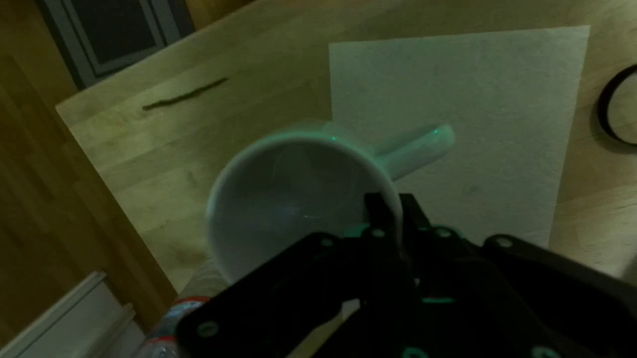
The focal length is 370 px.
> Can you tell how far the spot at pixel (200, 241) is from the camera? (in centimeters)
~35.7 cm
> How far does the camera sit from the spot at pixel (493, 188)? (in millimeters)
~293 mm
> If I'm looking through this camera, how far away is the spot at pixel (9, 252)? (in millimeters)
~1642 mm
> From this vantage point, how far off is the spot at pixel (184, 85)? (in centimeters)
~29.9 cm
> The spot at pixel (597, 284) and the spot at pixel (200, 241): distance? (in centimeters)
~32.3 cm
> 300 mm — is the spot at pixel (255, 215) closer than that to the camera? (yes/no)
yes
